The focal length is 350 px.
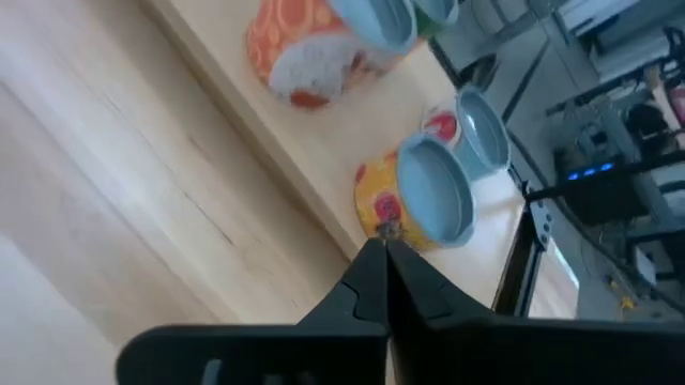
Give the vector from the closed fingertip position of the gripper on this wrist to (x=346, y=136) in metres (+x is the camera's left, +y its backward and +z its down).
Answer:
(0.010, -0.092, -0.052)

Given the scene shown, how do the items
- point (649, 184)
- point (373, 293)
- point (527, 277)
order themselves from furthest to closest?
point (649, 184), point (527, 277), point (373, 293)

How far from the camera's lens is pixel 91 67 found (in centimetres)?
16.8

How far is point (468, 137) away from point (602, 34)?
519.1 cm

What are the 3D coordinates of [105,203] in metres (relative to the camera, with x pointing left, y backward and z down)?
(0.109, -0.156, 0.004)

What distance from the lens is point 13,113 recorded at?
0.144 metres

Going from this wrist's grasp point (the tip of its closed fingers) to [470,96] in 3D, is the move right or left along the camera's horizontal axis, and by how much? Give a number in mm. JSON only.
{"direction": "right", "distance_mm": 80}

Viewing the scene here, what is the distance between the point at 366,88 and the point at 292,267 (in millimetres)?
123

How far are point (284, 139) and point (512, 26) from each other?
12.098 feet

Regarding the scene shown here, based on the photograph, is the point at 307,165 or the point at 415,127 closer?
the point at 307,165

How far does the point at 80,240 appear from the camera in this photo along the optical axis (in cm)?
14.7

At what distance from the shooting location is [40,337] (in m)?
0.131

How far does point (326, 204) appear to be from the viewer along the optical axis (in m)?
0.177

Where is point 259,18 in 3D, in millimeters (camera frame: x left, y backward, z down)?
(41, -163, -83)

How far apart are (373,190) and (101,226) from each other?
5.00 inches

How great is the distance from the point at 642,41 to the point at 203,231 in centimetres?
518.5

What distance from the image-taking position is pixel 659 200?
2.959 m

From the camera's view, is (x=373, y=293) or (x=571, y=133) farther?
(x=571, y=133)

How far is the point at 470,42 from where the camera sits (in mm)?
2720

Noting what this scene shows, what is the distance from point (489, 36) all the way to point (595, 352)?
356.5 centimetres

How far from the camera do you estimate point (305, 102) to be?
0.181 m

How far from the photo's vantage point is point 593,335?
0.034 m

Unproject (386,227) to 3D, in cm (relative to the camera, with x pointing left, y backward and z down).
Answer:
(-2.1, -17.8, 1.7)

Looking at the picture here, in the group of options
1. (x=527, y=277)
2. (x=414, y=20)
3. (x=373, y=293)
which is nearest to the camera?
(x=373, y=293)

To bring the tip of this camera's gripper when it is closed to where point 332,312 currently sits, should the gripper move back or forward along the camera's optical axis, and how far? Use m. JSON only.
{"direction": "back", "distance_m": 0.047}

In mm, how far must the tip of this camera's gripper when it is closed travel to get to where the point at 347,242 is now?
76

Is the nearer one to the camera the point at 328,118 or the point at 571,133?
the point at 328,118
